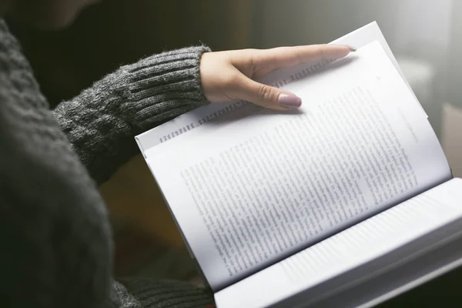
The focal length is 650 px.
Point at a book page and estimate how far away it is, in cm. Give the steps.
Pixel: (299, 168)
Opposite edges: (179, 223), (421, 112)
Span in pixels = sqrt((421 - 179)^2 + (223 - 112)^2) = 266 px
True span: about 21.5 cm
Distance from the camera = focal length * true span / span in pixels = 650 * 21.5 / 266 = 52.5 cm
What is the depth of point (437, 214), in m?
0.496
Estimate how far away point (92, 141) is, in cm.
57.4
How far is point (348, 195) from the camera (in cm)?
52.5
